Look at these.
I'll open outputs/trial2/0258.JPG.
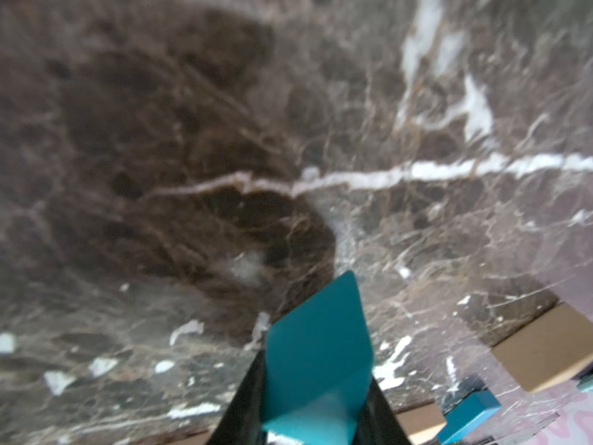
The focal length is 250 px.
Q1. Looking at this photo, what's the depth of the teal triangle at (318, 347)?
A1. approx. 7.1 cm

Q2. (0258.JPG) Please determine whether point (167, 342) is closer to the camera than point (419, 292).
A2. yep

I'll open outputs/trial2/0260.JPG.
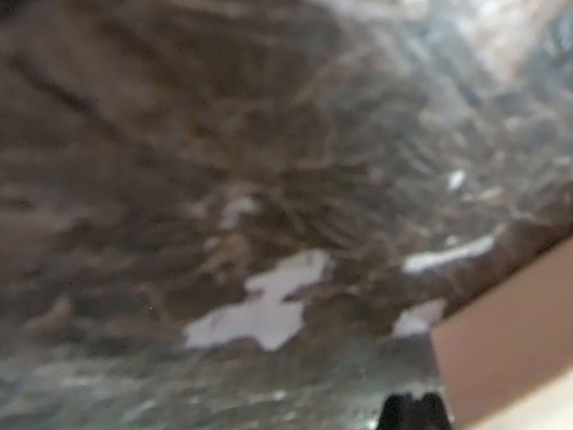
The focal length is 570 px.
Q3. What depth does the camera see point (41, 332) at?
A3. approx. 7.1 cm

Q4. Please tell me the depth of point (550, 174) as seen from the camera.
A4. approx. 5.9 cm

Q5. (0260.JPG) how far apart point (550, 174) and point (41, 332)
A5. approx. 5.7 cm

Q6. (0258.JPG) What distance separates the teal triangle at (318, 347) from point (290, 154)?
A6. approx. 5.1 cm

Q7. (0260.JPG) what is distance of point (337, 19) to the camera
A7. approx. 4.1 cm

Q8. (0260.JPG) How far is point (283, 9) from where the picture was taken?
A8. approx. 4.0 cm

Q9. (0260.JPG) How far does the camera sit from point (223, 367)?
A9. approx. 8.5 cm

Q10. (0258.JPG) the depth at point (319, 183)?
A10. approx. 6.7 cm

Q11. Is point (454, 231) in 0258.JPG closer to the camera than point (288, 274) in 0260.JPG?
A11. nope

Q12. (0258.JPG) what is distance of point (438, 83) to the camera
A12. approx. 6.1 cm

